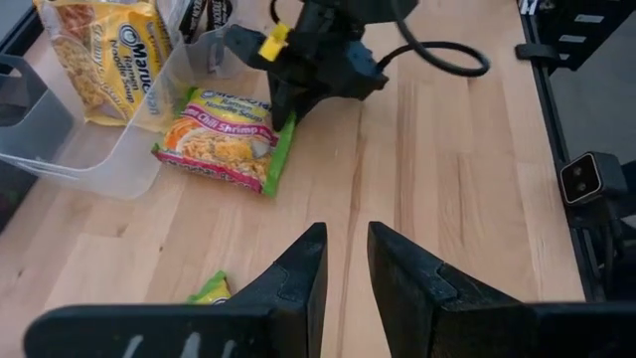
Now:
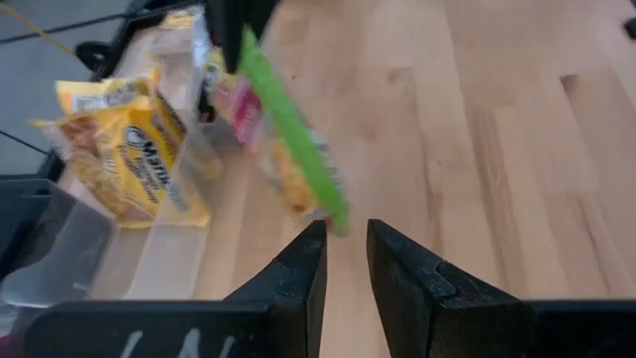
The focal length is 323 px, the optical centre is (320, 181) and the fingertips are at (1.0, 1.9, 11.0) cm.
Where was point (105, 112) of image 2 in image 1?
[105, 6]
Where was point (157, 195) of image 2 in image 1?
[135, 95]
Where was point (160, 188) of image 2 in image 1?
[140, 89]
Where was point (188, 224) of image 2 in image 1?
[155, 129]
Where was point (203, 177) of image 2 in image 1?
[176, 94]
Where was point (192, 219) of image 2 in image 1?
[159, 126]
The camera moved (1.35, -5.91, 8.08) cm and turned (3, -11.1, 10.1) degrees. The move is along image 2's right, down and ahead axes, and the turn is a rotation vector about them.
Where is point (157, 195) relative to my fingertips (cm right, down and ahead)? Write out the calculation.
Match in image 1: (135, 95)
Lens distortion: small
Corrected for the turn = (135, 95) rotated by (-3, 11.1, -10.1) degrees = (202, 145)
Parallax in y = 145 - 195 = -50 px
Pixels from centre = 145 - 181 = -36 px
Depth = (focal length × move down - pixels from centre × move ahead) / parallax = (323 × (-5.91) - (-36) × 8.08) / (-50) = (-1908.93 - (-290.88)) / (-50) = -1618.05 / (-50) = 32.4 cm
Right of the camera = (x - centre x) × depth / focal length = (157 - 320) × 32.4 / 323 = -16.4 cm
Down from the camera = (y - centre y) × depth / focal length = (195 - 181) × 32.4 / 323 = 1.4 cm
Offset = (right, down, depth) - fingertips = (-16.4, 1.4, 32.4) - (1.0, 1.9, 11.0) = (-17.4, -0.5, 21.4) cm
Would the fingertips close on that exact spot? no
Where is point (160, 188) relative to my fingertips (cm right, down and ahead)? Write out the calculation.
Match in image 1: (140, 89)
Lens distortion: small
Corrected for the turn = (140, 89) rotated by (-3, 11.1, -10.1) degrees = (206, 138)
Parallax in y = 138 - 188 = -50 px
Pixels from centre = 138 - 181 = -43 px
Depth = (focal length × move down - pixels from centre × move ahead) / parallax = (323 × (-5.91) - (-43) × 8.08) / (-50) = (-1908.93 - (-347.44)) / (-50) = -1561.49 / (-50) = 31.2 cm
Right of the camera ≈ -15.6 cm
Down from the camera ≈ 0.6 cm
Offset = (right, down, depth) - fingertips = (-15.6, 0.6, 31.2) - (1.0, 1.9, 11.0) = (-16.6, -1.3, 20.2) cm
Would the fingertips close on that exact spot? no
